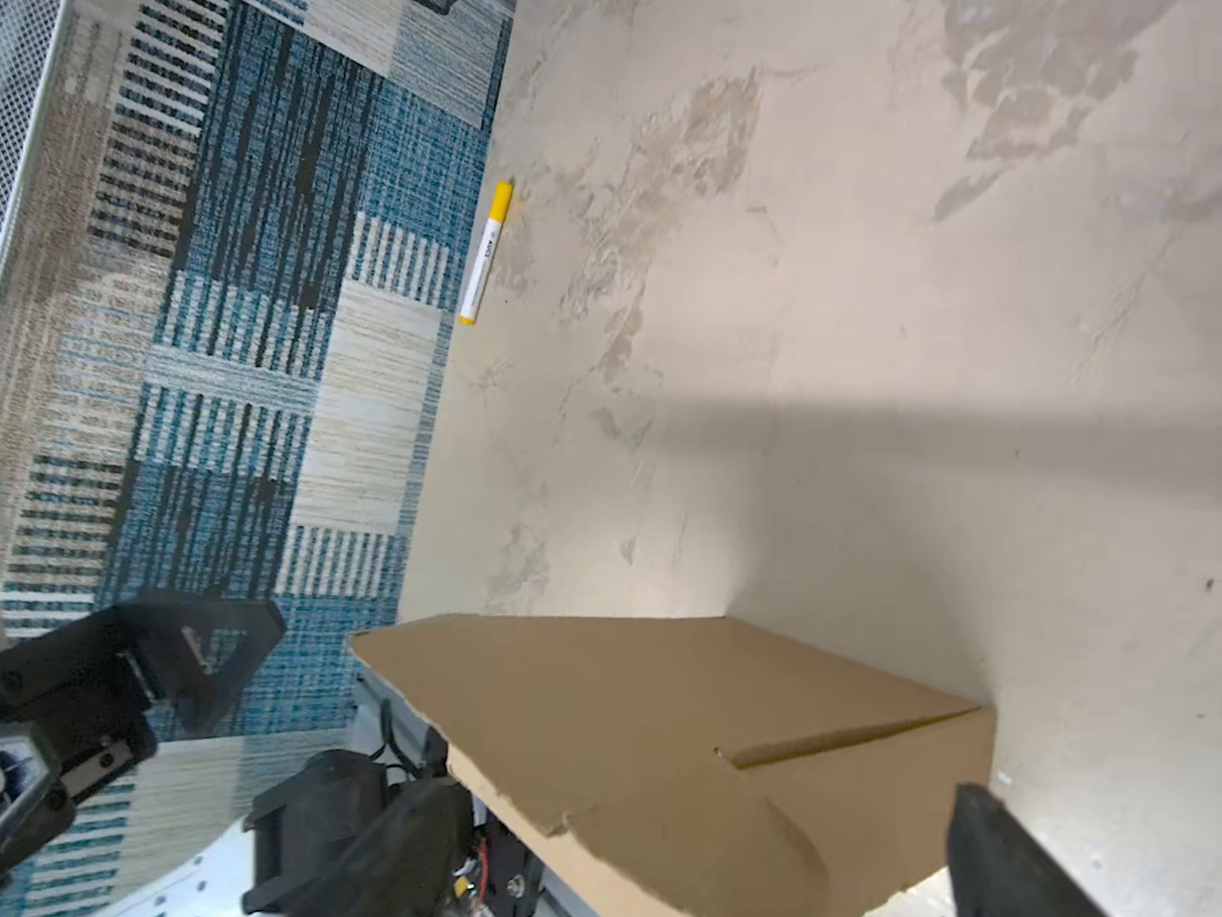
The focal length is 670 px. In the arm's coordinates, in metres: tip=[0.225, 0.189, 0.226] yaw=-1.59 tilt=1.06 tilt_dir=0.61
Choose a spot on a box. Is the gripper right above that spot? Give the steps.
Box: at (682, 756)
Going straight down, the gripper lands at: (1125, 739)
Gap right in the picture ≈ -0.065 m
Gap up in the picture ≈ 0.002 m
Picture right, in the arm's axes = (cos(yaw), sin(yaw)) = (cos(-1.59), sin(-1.59)) = (-0.019, -1.000)
Picture up, in the arm's axes = (-sin(yaw), cos(yaw)) = (1.000, -0.019)
Move = gap right × picture right + gap up × picture up = -0.065 × (-0.019, -1.000) + 0.002 × (1.000, -0.019) = (0.003, 0.065) m
Goal = tip + move = (0.225, 0.189) + (0.003, 0.065) = (0.228, 0.254) m
Length of the move = √(0.003² + 0.065²) = 0.065 m
Lined up (within 0.02 m)? 0.065 ≥ 0.02, so no
